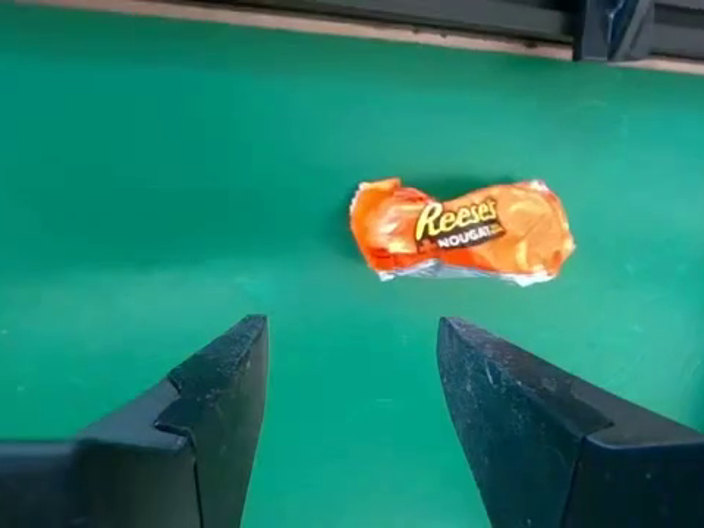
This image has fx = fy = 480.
The axial distance from the jaws to the black clamp at <621, 37> is 6.3 cm.
Looking through the wrist camera, the vertical separation between the gripper's forward line and the black clamp at <621, 37> is 6.9 cm up.
The displacement from the fingertips to the orange-wrapped candy at <493, 233> in the end-effector frame is 4.6 cm right, 1.1 cm up and 5.1 cm forward.
Measured against the claw, the black clamp at <621, 37> lies right.
